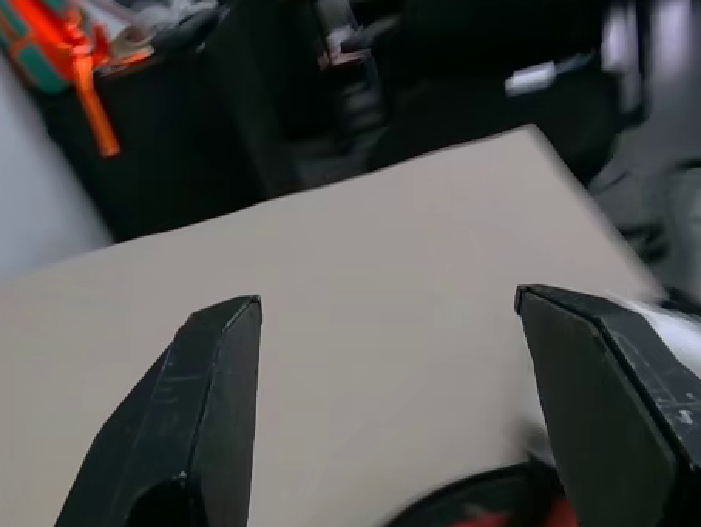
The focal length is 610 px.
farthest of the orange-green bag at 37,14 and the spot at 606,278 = orange-green bag at 37,14
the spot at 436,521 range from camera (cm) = 25.8
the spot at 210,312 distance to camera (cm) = 8.7
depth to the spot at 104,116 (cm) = 111.6
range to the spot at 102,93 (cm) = 109.7
